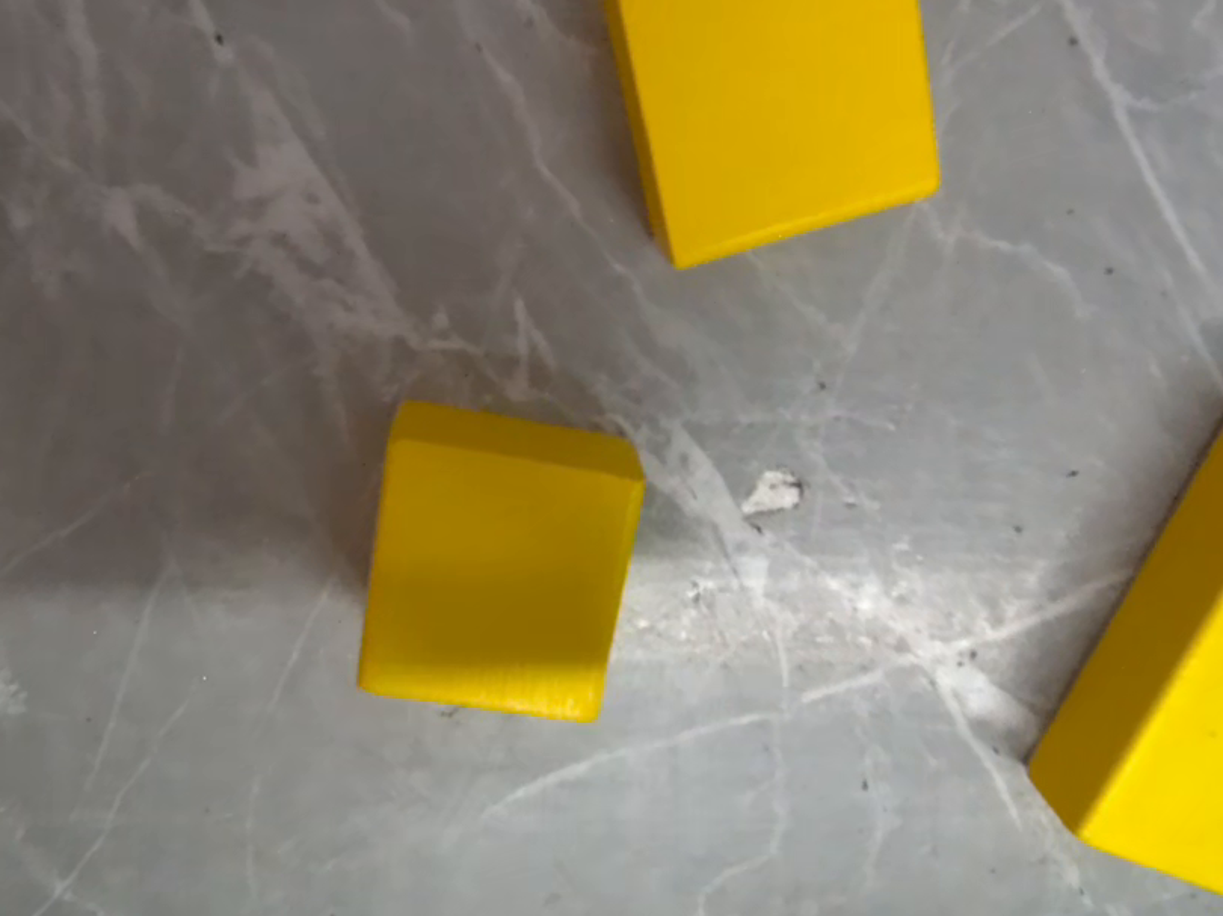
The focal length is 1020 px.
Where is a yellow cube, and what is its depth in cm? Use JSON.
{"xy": [770, 46], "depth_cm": 10.4}
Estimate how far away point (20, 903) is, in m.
0.143
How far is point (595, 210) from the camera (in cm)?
12.3
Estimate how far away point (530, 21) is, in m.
0.116
